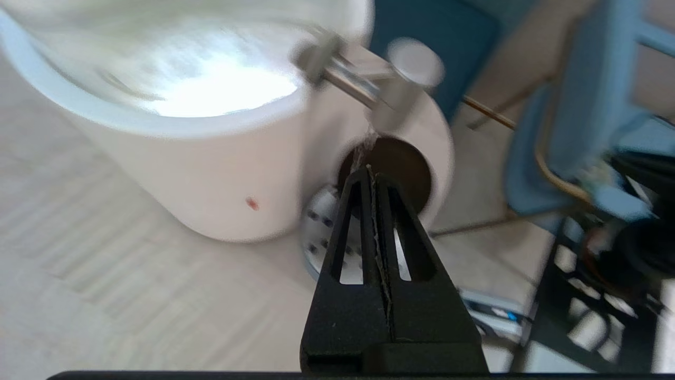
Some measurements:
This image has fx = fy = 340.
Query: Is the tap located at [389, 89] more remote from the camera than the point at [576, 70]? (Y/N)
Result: N
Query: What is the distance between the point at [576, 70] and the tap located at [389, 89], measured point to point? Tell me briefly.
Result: Best guess: 710 mm.
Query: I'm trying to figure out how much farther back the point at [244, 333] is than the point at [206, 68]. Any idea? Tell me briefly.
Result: About 183 mm.
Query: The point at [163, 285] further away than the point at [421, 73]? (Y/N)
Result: Y
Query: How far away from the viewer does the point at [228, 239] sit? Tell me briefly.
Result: 368 mm.
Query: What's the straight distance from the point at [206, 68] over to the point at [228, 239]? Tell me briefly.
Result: Close to 228 mm.
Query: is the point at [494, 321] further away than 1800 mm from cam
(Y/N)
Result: N
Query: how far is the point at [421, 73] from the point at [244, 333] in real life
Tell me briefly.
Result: About 312 mm apart.
